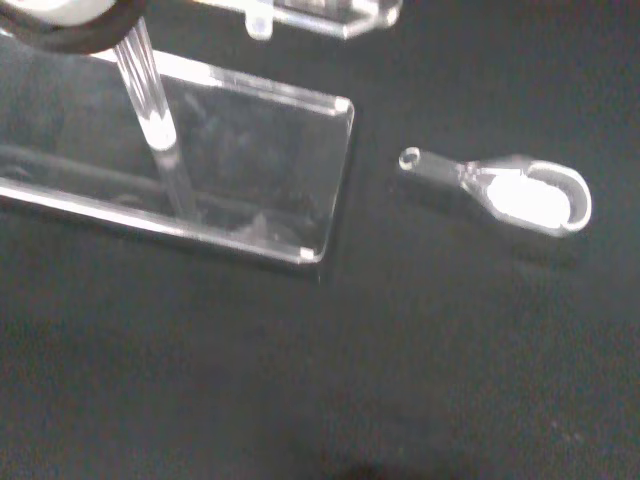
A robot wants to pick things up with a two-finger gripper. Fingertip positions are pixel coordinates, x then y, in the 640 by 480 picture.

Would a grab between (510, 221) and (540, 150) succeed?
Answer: Yes

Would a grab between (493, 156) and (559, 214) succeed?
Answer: No

